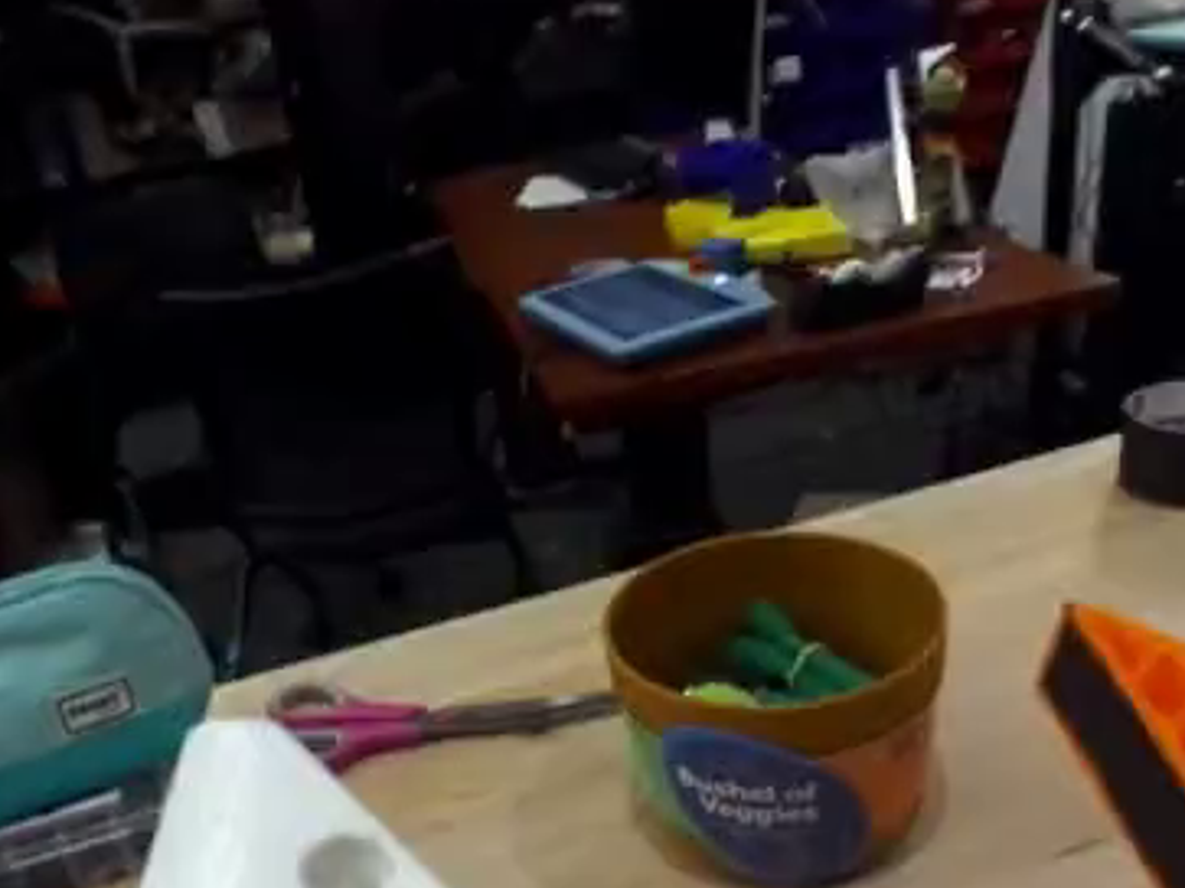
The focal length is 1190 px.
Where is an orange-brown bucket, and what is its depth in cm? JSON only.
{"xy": [778, 788], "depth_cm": 44.5}
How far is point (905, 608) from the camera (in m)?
0.505
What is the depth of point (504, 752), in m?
0.597
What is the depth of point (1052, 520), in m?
0.708
